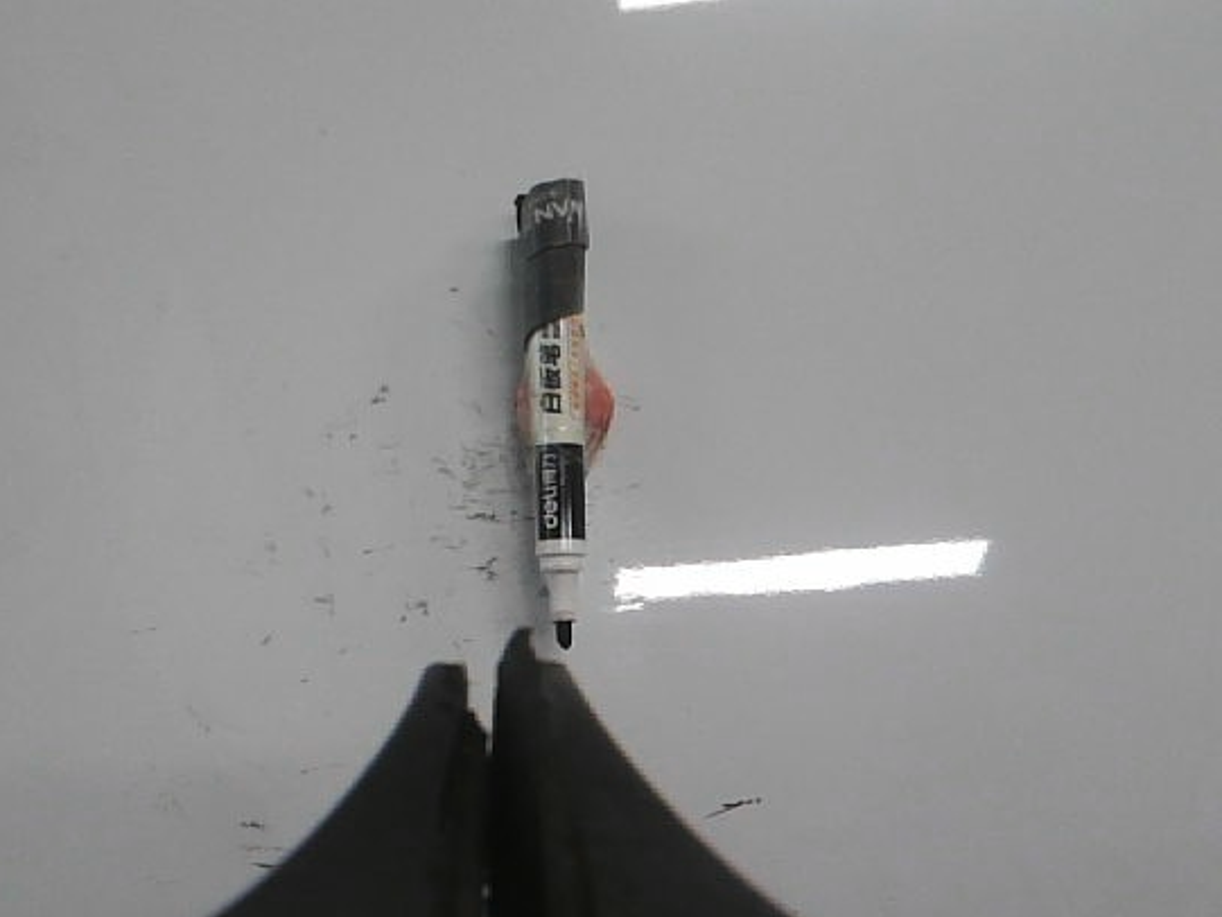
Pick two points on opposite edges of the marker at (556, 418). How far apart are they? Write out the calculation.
Physical size ~ 13.8 cm
Edge pixels: (551, 182), (562, 644)
Apparent size = sqrt((562 - 551)**2 + (644 - 182)**2) = 462 px
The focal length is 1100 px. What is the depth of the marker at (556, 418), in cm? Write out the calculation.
Distance = focal length * physical size / apparent size = 1100 * 13.8 / 462 = 32.9 cm
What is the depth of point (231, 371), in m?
0.351
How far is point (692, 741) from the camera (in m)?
0.329
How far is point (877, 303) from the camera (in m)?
0.347
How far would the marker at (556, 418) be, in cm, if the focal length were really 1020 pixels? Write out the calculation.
Distance = focal length * physical size / apparent size = 1020 * 13.8 / 462 = 30.5 cm
